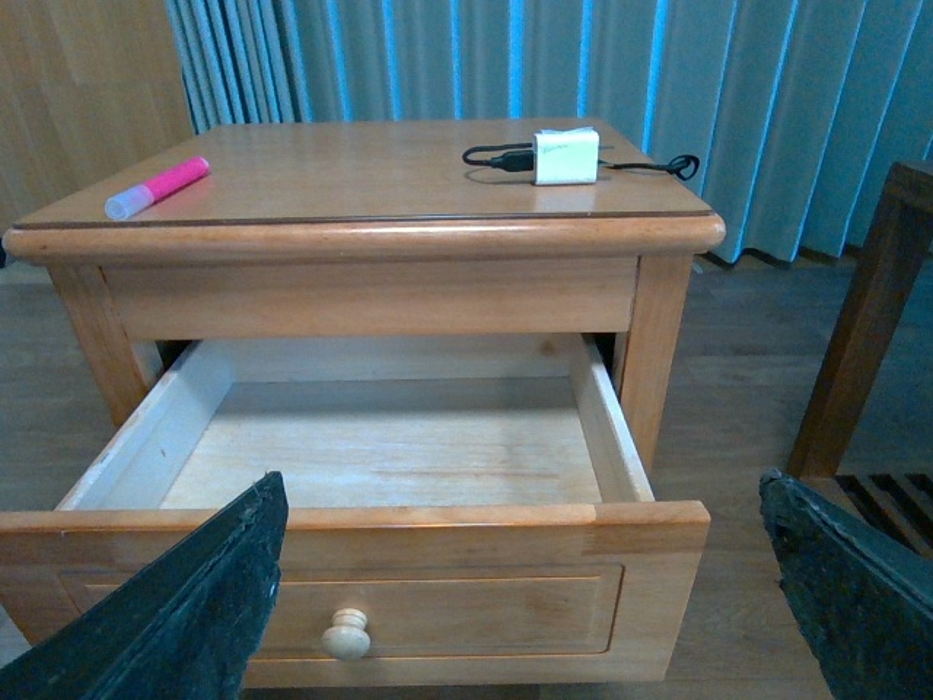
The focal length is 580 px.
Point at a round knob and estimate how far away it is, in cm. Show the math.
Position in the image: (344, 640)
Edges: (324, 634), (366, 634)
Apparent size = 366 - 324 = 42 px
Actual size ≈ 2.2 cm
Depth = focal length · actual size / apparent size = 580 · 2.2 / 42 = 30.4 cm
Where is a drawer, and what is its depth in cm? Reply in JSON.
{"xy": [477, 511], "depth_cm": 28.6}
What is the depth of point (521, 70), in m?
1.331
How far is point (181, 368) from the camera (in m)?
0.466
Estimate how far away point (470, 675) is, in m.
0.338
